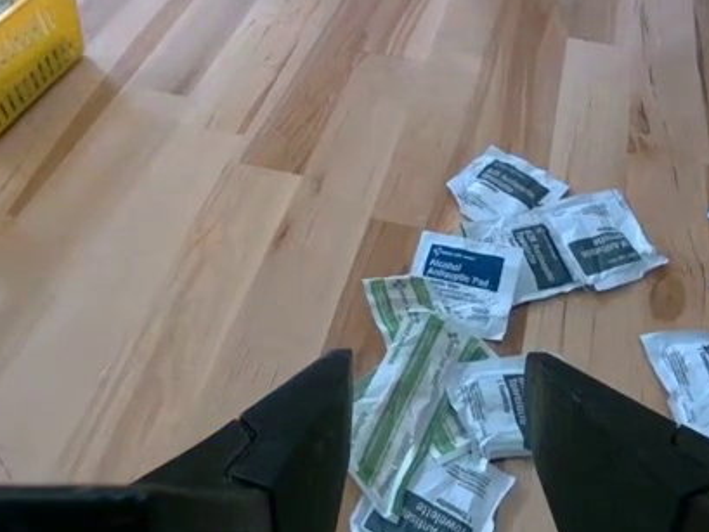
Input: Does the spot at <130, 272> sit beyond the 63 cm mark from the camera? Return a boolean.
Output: false
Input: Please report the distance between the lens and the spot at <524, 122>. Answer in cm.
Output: Maybe 34.1 cm.
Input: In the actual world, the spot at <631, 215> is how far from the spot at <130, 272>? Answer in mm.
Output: About 259 mm, straight-line.
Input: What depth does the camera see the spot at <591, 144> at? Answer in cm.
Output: About 32.8 cm from the camera.
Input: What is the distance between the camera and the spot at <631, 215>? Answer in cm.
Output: About 29.1 cm.
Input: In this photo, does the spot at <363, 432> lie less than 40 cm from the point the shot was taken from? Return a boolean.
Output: true
